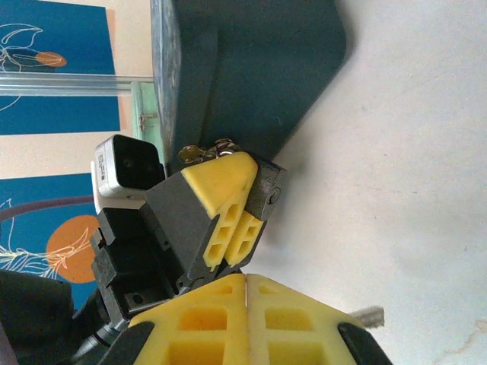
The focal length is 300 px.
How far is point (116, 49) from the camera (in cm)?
66.2
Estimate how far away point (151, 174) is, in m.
0.220
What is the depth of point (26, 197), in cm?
70.1
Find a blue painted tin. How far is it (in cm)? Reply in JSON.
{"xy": [251, 68], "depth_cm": 12.7}
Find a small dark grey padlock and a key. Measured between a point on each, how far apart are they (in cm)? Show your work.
Small dark grey padlock: pixel (268, 192), depth ≈ 16.4 cm
Key: pixel (189, 154), depth ≈ 17.1 cm
Gap across the image ≈ 4.9 cm
Depth gap = 17.1 − 16.4 = 0.7 cm
Total distance = √(gap across the image² + depth gap²) = √(4.9² + 0.7²) = 4.9 cm
